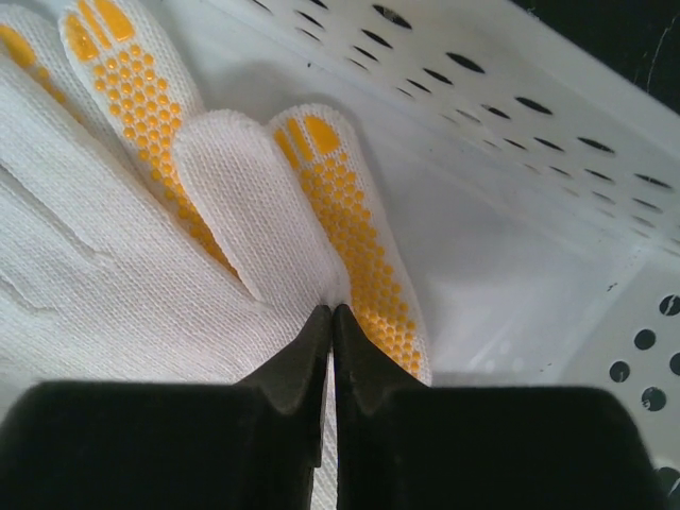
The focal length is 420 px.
Comparing how far point (528, 419) and point (326, 155) are from the camera, the farther is point (326, 155).
The z-distance from the camera to point (500, 220) is 15 cm.
The distance from point (326, 155) to point (519, 150) is 6 cm.
